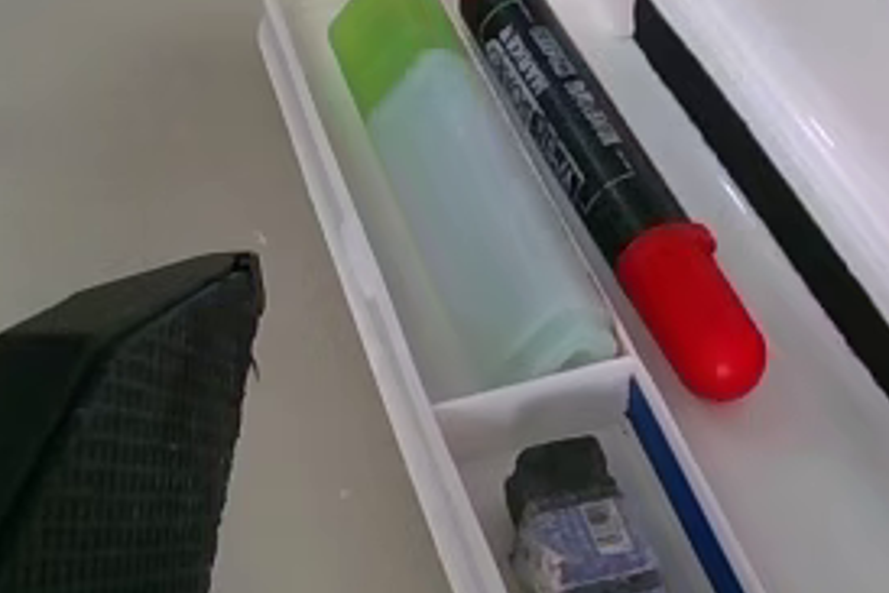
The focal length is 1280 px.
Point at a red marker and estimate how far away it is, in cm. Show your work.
Position in the image: (660, 254)
Edge pixels: (576, 203), (647, 158)
Size in pixels = √((647 - 576)² + (203 - 158)²) = 84 px
Real size ≈ 1.6 cm
Distance from the camera = focal length · real size / size in pixels = 1280 · 1.6 / 84 = 24.4 cm
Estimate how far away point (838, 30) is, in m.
0.250
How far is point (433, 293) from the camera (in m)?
0.244
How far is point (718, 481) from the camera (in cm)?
21.6
